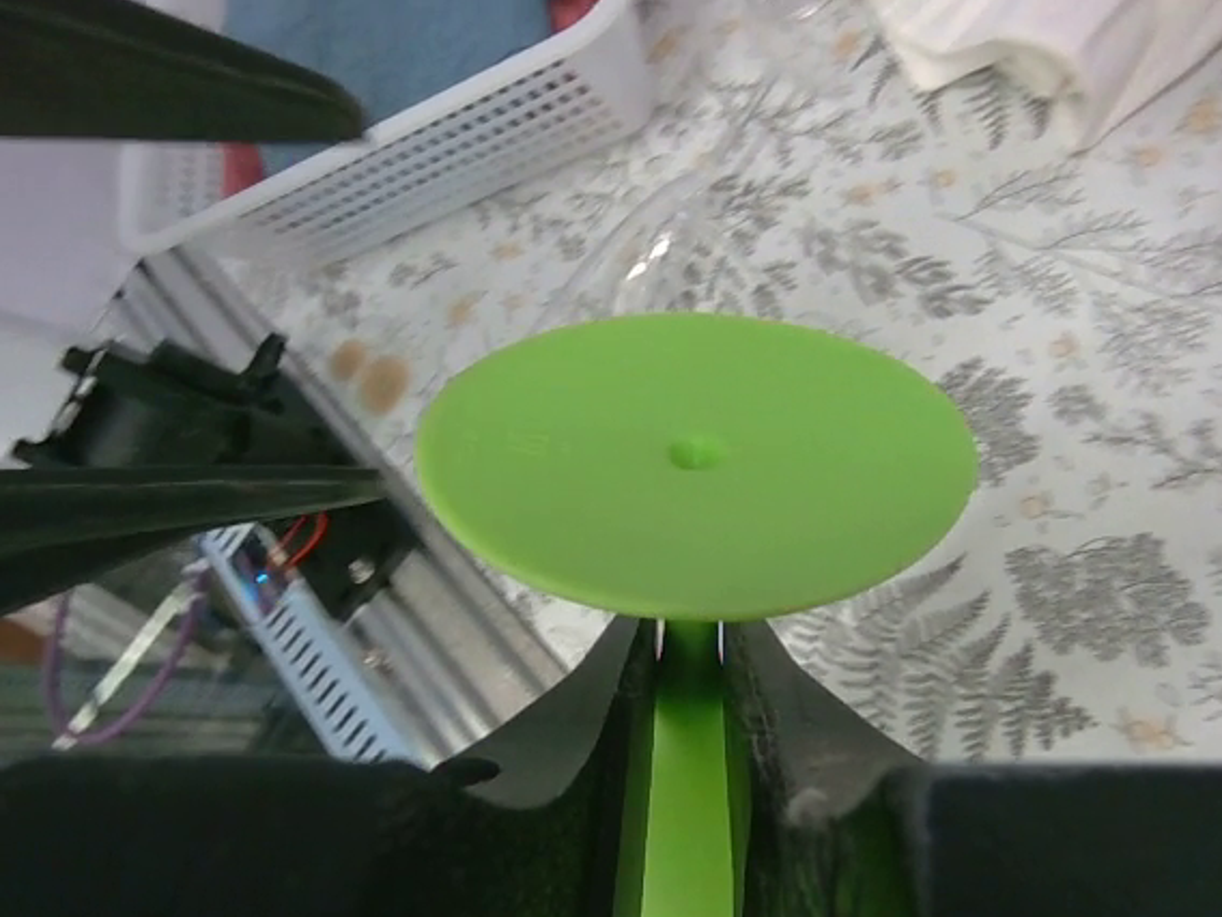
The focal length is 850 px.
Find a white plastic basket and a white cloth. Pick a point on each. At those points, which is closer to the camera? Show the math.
White plastic basket: pixel (575, 93), depth ~ 43.3 cm
White cloth: pixel (1102, 46), depth ~ 34.4 cm
Compare the depths: 34.4 < 43.3
Answer: white cloth
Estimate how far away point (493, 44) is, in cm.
45.4
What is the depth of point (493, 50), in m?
0.454
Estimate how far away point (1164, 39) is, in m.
0.365
